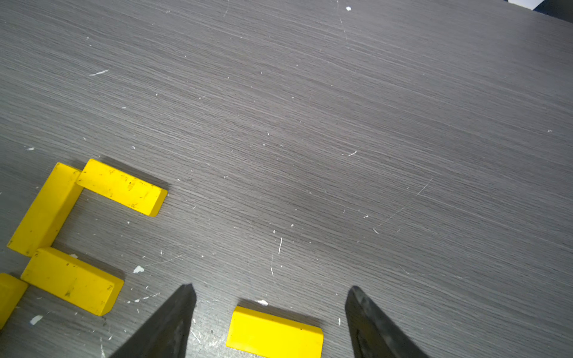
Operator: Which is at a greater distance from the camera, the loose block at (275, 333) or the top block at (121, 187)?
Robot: the top block
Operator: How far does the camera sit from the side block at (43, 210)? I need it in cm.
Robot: ~21.2 cm
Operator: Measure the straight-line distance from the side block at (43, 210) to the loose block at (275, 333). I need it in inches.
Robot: ~10.5 in
